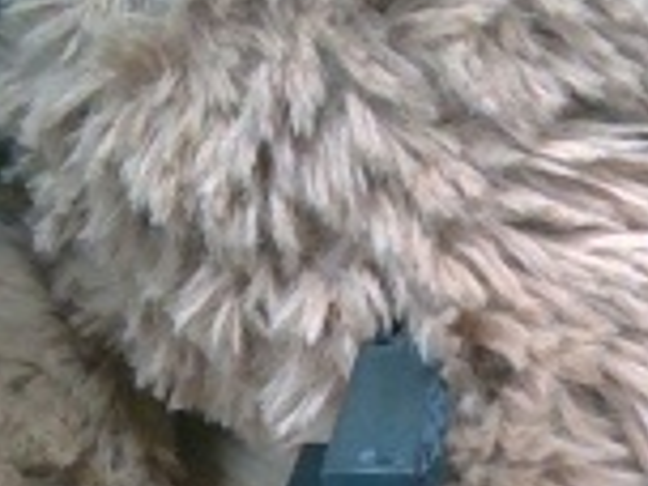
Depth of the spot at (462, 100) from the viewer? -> About 8.7 cm.
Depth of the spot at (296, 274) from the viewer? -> About 9.3 cm.
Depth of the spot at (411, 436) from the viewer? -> About 7.3 cm.
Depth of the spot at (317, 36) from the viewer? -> About 9.2 cm.
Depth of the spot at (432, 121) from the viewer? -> About 8.8 cm.
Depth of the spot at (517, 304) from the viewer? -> About 8.1 cm.
